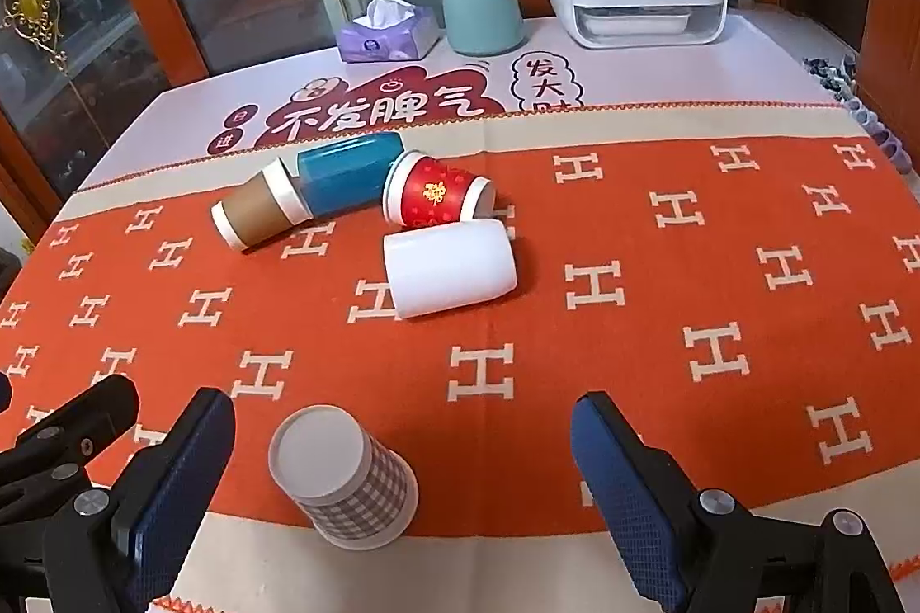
What's the actual width across the brown cup?
Options: 6.3 cm | 13.5 cm | 2.9 cm | 1.4 cm
-> 6.3 cm
If I'm looking through this camera, how far away is the brown cup?
Options: 72.3 cm | 48.2 cm
-> 48.2 cm
